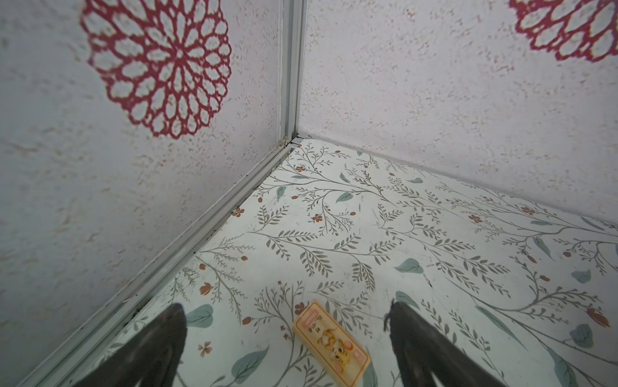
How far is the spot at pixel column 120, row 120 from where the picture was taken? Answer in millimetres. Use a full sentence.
The spot at pixel column 120, row 120 sits 204 mm from the camera.
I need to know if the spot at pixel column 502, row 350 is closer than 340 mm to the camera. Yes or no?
Yes
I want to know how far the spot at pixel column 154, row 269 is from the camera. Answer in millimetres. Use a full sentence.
Along the camera's viewing axis, the spot at pixel column 154, row 269 is 273 mm out.
